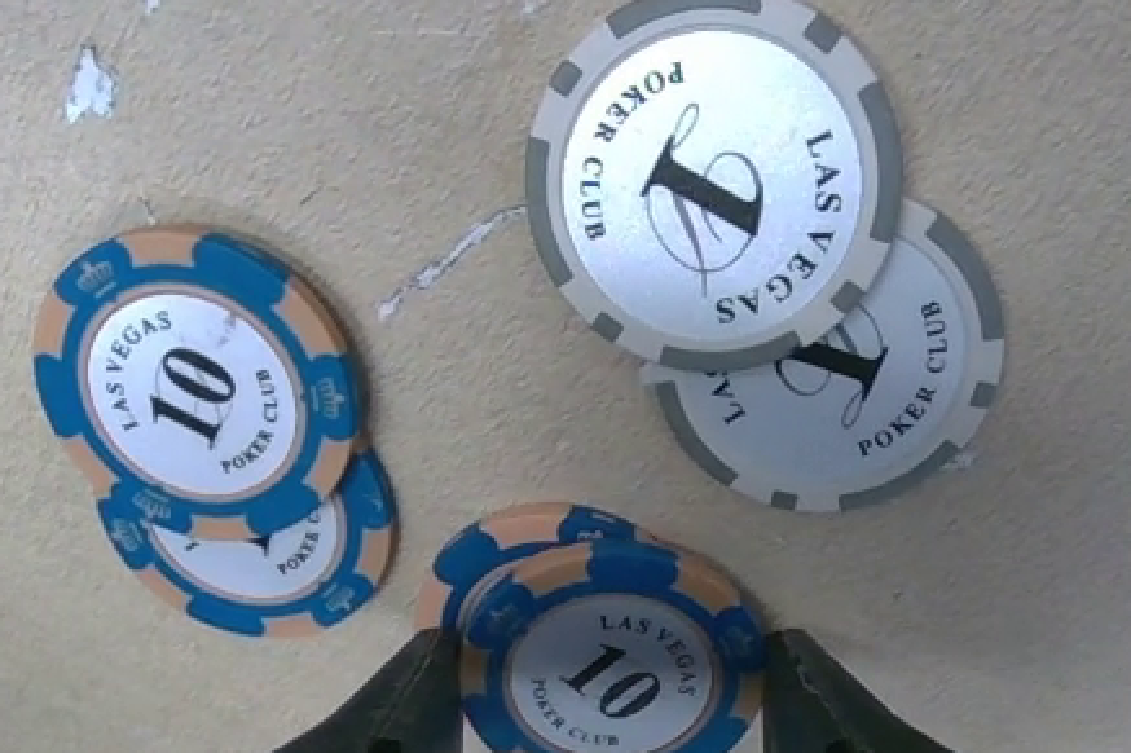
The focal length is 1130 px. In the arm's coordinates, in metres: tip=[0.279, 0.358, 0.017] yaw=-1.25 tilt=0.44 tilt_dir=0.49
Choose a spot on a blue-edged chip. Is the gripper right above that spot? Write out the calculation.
Blue-edged chip: pixel (617, 645)
Spot straight below the gripper: (614, 650)
Error right in the image ≈ 0.000 m
Error up in the image ≈ 0.001 m
Image right, in the arm's axes = (cos(yaw), sin(yaw)) = (cos(-1.25), sin(-1.25)) = (0.315, -0.949)
Image up, in the arm's axes = (-sin(yaw), cos(yaw)) = (0.949, 0.315)
Move = error right * image right + error up * image up = 0.000 * (0.315, -0.949) + 0.001 * (0.949, 0.315) = (0.001, 0.000) m
Goal = tip + move = (0.279, 0.358) + (0.001, 0.000) = (0.280, 0.358) m
Distance to move = sqrt(0.001^2 + 0.000^2) = 0.001 m
Lined up (within 0.02 m)? 0.001 < 0.02, so yes
